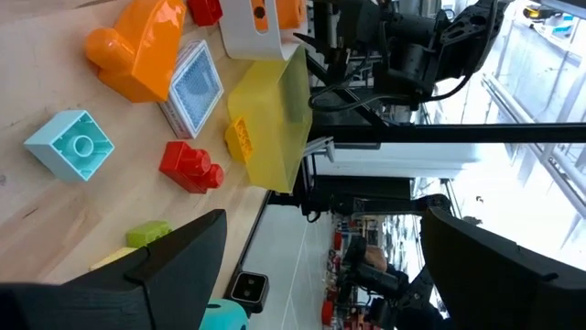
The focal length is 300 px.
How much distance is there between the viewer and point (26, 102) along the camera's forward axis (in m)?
0.170

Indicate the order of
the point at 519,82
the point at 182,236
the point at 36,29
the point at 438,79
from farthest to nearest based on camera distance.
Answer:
the point at 519,82, the point at 438,79, the point at 36,29, the point at 182,236

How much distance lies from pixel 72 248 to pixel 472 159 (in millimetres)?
4031

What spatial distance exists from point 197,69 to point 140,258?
0.278 metres

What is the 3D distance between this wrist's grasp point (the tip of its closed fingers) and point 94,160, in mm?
162

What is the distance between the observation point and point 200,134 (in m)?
0.349

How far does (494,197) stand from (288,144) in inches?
160.56

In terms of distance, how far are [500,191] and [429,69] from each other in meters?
4.095

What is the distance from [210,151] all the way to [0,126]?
0.219m

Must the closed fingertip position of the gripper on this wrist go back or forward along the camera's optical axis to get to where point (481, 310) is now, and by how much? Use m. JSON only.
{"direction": "back", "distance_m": 0.036}

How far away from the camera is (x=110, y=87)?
8.81 inches

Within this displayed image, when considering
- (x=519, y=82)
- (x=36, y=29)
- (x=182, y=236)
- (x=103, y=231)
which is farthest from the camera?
(x=519, y=82)

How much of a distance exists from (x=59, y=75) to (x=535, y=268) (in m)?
0.250

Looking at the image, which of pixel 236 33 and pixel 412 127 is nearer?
pixel 236 33

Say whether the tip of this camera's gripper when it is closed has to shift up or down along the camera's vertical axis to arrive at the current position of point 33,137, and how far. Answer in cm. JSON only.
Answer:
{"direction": "up", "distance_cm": 3.6}

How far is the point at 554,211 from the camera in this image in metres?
3.065

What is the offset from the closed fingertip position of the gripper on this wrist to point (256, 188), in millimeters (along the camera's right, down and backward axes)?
(-79, 17, -422)

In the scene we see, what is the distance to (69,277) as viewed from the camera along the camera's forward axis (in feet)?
0.644

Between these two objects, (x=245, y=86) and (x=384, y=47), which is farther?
(x=245, y=86)

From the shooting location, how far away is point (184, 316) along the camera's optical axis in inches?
2.98

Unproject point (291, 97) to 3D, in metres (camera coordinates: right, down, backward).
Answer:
(-0.009, -0.155, -0.654)

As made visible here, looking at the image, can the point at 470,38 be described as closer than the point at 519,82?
Yes

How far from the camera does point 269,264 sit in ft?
10.298

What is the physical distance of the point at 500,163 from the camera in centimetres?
365.0

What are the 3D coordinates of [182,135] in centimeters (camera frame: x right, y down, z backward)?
(-11.6, -3.4, -30.4)

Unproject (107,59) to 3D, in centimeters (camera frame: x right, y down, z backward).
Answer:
(-12.8, -7.4, -20.0)

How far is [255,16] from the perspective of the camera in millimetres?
364
